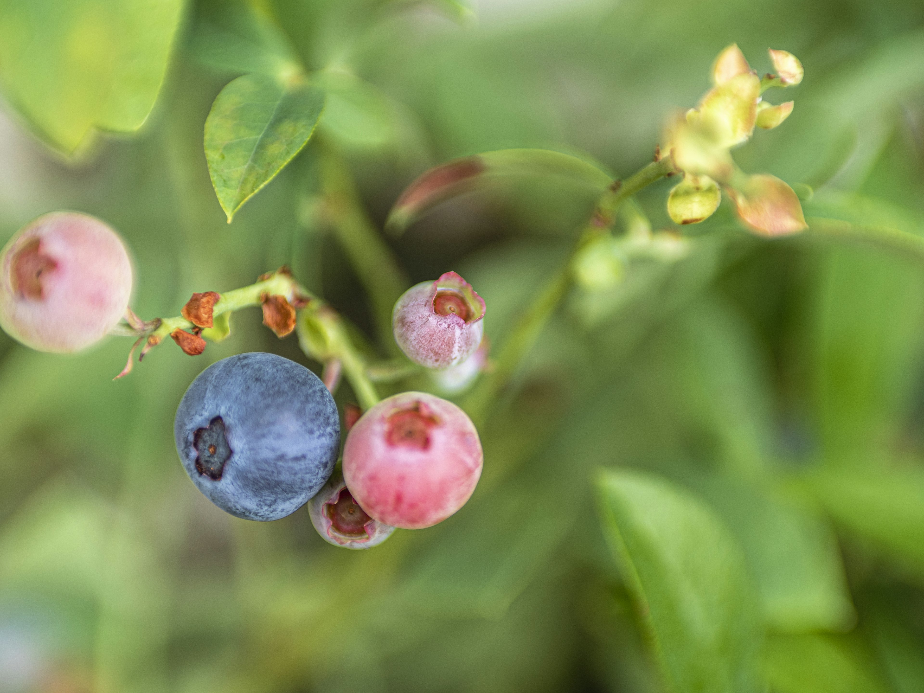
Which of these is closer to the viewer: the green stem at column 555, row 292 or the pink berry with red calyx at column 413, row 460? the pink berry with red calyx
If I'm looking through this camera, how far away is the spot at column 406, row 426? 8.0 cm
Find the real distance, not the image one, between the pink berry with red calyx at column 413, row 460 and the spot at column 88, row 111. 4.7 cm
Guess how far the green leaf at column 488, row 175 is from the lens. 10.6 cm
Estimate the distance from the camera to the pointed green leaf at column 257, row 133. 8.9 cm
